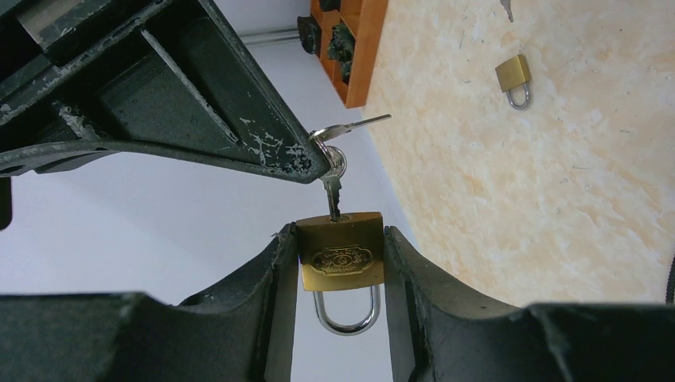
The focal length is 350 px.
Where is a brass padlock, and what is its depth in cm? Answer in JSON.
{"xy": [514, 76], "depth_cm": 38.5}
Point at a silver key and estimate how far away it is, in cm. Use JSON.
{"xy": [338, 161], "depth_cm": 13.9}
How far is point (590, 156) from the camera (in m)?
0.34
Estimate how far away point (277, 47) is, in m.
0.90
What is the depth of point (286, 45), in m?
0.91
